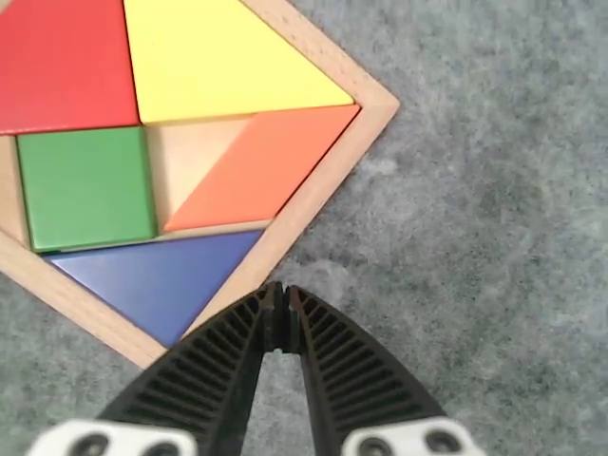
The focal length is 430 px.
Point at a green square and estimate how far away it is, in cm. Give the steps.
Pixel: (85, 186)
Opposite edges: (80, 130), (94, 246)
Size in pixels = sqrt((94 - 80)^2 + (246 - 130)^2) = 117 px
Real size ≈ 3.6 cm
Distance = focal length * real size / size in pixels = 430 * 3.6 / 117 = 13.2 cm
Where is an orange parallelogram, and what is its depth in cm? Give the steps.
Pixel: (267, 161)
Opposite edges: (231, 144), (292, 193)
Size in pixels = sqrt((292 - 231)^2 + (193 - 144)^2) = 78 px
Real size ≈ 2.6 cm
Distance = focal length * real size / size in pixels = 430 * 2.6 / 78 = 14.3 cm
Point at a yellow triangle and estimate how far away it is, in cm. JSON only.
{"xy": [209, 57], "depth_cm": 14.1}
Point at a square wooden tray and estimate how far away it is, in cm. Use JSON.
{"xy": [319, 190], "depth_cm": 14.8}
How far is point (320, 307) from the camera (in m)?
0.12
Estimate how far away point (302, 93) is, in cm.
14.6
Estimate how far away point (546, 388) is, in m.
0.17
